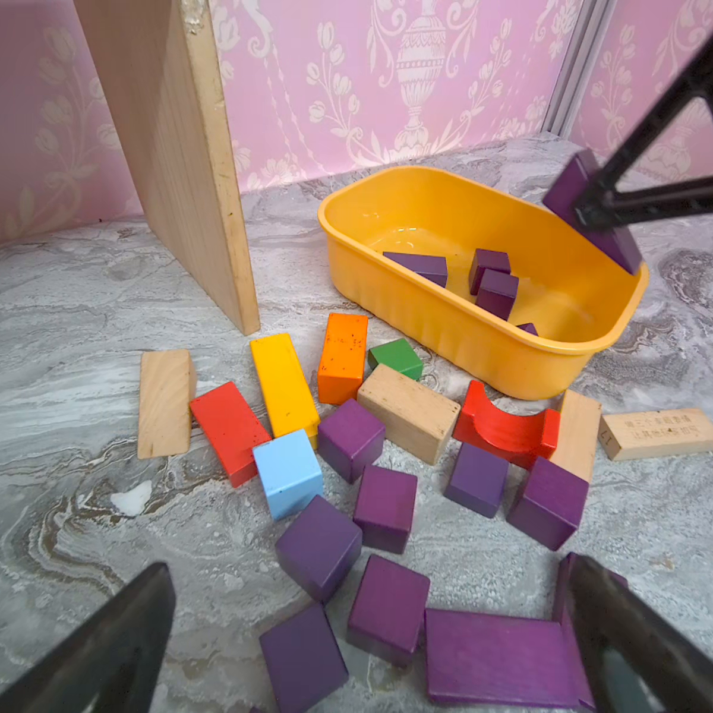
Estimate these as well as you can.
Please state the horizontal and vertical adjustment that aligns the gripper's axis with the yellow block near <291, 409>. Left by 52 millimeters; down by 60 millimeters.
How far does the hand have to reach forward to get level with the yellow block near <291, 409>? Approx. 150 millimeters.
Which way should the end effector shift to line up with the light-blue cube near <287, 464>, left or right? Left.
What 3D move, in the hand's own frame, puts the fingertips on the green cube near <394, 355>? Right by 16 millimeters; down by 48 millimeters; forward by 199 millimeters.
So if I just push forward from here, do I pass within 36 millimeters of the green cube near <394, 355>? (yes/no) No.
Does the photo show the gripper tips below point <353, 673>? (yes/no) No.
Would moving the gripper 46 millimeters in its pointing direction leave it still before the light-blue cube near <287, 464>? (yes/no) Yes.
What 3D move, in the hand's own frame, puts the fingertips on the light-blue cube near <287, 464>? Left by 45 millimeters; down by 60 millimeters; forward by 103 millimeters.
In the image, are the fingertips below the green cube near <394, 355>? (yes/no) Yes.
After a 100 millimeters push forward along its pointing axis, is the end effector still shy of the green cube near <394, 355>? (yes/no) Yes.
